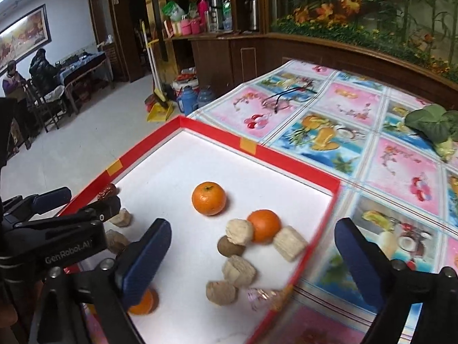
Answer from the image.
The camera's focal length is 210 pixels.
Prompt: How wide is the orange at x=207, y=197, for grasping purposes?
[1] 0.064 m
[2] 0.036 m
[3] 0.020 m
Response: 2

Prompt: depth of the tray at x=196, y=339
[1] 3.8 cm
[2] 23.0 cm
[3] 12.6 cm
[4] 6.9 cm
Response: 3

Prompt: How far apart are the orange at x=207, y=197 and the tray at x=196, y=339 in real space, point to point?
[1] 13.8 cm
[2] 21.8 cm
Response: 1

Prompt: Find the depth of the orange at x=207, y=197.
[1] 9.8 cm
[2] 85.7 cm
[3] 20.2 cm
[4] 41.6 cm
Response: 3

